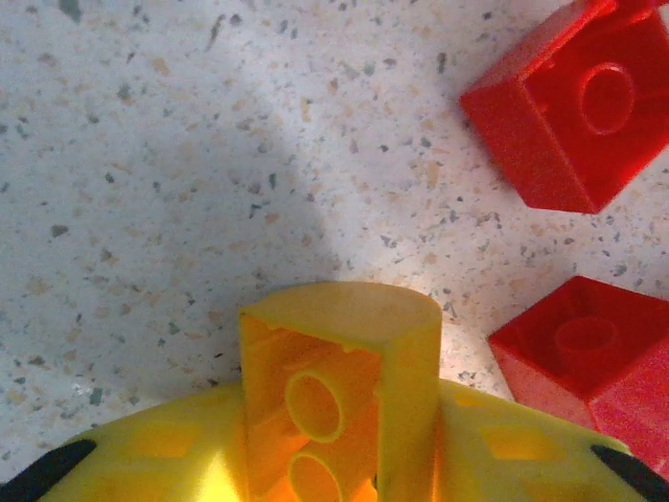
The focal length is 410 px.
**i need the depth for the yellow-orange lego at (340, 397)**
I'd say 7.1 cm.

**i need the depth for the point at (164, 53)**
I'd say 7.6 cm.

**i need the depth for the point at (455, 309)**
I'd say 10.2 cm.

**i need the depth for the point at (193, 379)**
I'd say 8.8 cm.

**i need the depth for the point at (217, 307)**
I'd say 8.7 cm.

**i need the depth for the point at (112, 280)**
I'd say 8.1 cm.

